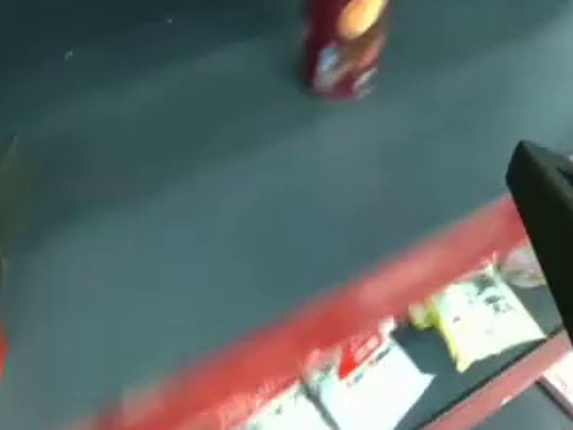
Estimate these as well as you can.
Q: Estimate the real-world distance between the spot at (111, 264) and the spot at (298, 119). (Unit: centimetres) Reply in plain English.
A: It's about 20.7 cm.
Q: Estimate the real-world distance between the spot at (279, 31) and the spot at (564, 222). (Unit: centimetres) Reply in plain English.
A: It's about 55.2 cm.
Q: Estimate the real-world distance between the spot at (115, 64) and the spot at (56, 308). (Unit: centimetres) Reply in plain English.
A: It's about 25.7 cm.
